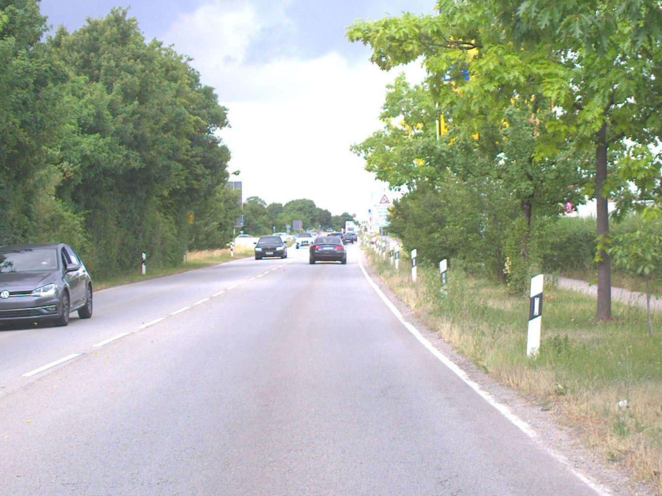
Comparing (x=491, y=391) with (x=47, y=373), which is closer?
(x=491, y=391)

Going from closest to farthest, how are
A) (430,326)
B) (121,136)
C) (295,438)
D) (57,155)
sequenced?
(295,438), (430,326), (57,155), (121,136)

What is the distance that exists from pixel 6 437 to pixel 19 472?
1820mm

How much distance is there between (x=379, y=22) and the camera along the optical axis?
965 inches

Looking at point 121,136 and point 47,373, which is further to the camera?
point 121,136

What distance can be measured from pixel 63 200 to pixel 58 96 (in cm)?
938

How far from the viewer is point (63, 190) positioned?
153 feet

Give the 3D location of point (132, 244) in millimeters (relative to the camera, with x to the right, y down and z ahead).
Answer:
(-7467, -124, 62553)

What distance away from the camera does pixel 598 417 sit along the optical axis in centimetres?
1276

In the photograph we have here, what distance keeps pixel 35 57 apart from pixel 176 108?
2332cm

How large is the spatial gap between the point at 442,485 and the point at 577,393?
435cm

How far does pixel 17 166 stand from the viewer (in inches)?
1687

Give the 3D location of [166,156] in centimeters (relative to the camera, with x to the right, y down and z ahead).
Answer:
(-601, -332, 6072)

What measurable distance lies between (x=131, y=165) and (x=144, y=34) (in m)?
6.91

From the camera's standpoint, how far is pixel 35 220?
4452cm

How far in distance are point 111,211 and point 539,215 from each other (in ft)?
86.0

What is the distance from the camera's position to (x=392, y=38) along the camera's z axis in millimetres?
24153

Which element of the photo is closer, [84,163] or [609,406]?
[609,406]

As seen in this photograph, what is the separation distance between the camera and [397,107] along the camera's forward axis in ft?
189

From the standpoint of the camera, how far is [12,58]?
111 ft

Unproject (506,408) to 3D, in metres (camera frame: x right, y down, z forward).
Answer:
(1.47, 1.33, 13.96)

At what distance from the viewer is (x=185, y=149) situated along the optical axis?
2598 inches

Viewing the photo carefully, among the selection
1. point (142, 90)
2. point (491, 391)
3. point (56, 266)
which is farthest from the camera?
point (142, 90)
